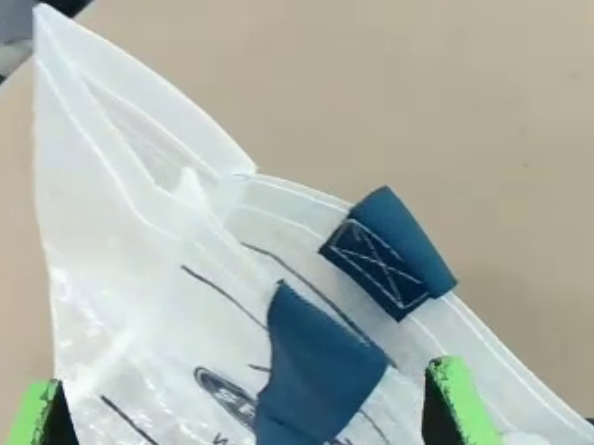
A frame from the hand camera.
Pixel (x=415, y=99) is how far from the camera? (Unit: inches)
18
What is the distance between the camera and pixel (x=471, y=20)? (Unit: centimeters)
49
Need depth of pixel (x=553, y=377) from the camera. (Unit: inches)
17
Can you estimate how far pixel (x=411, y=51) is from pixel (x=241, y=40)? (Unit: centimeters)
13
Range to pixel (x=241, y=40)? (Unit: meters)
0.45
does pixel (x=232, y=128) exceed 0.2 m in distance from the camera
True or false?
true
